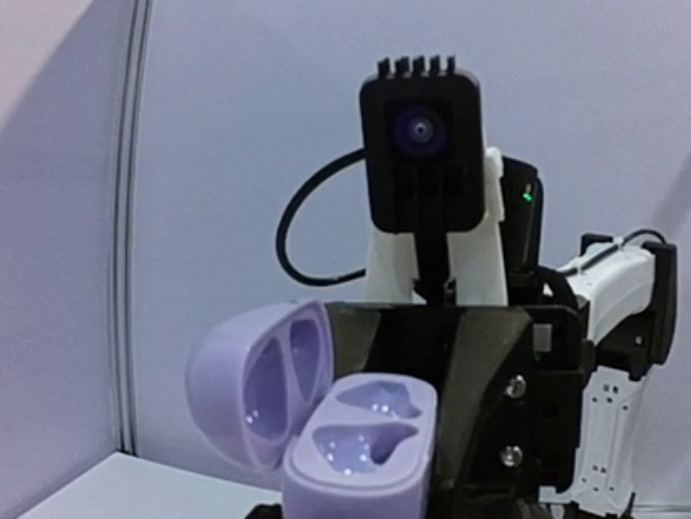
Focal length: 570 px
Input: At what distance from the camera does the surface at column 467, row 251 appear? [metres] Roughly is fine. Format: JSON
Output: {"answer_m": 0.17}
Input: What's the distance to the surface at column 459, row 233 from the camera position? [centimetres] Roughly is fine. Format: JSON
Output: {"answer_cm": 17}
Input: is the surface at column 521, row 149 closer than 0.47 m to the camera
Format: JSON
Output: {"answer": false}
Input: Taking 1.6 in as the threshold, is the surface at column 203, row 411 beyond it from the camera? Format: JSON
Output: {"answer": true}
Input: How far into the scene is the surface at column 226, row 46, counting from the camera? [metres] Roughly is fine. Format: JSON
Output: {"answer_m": 0.87}
